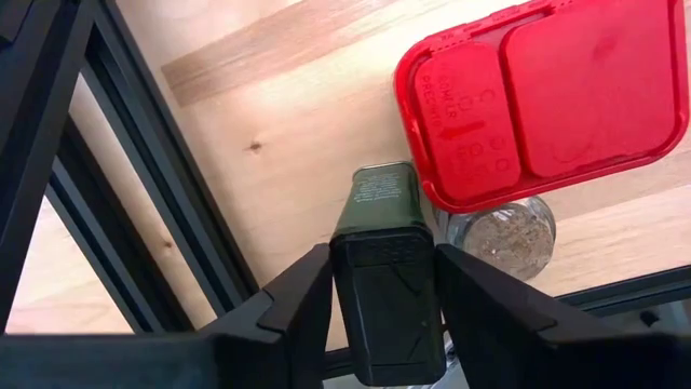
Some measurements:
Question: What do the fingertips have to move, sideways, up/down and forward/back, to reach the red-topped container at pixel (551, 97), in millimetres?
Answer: right: 40 millimeters; up: 49 millimeters; back: 7 millimeters

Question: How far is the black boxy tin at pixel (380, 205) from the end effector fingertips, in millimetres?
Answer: 19 millimeters

